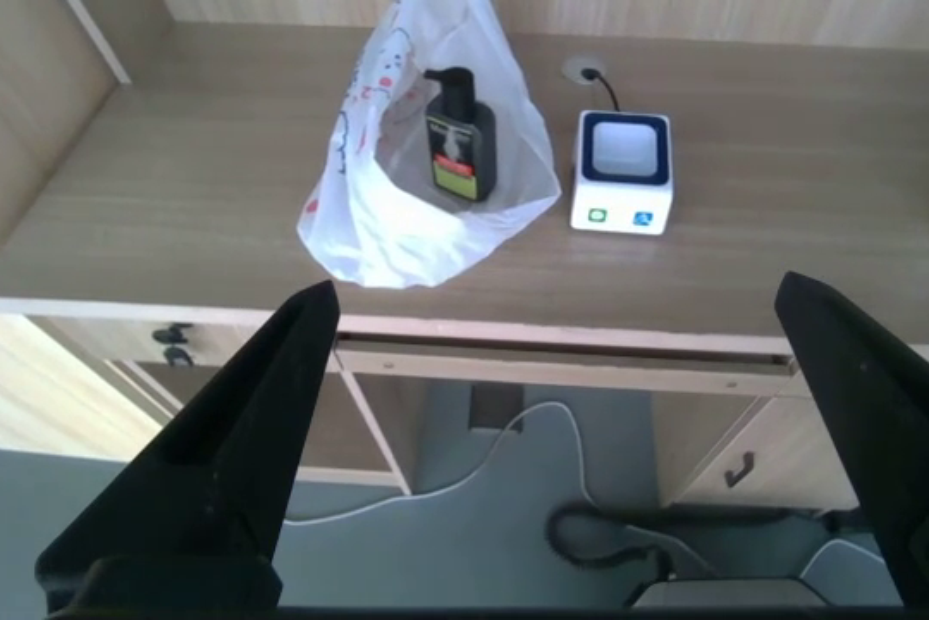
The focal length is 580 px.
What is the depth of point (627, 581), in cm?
104.4
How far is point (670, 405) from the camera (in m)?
1.083
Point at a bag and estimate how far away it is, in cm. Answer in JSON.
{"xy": [393, 233], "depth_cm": 47.1}
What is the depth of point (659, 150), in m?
0.562
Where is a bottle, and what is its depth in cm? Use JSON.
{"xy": [458, 114], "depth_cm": 52.2}
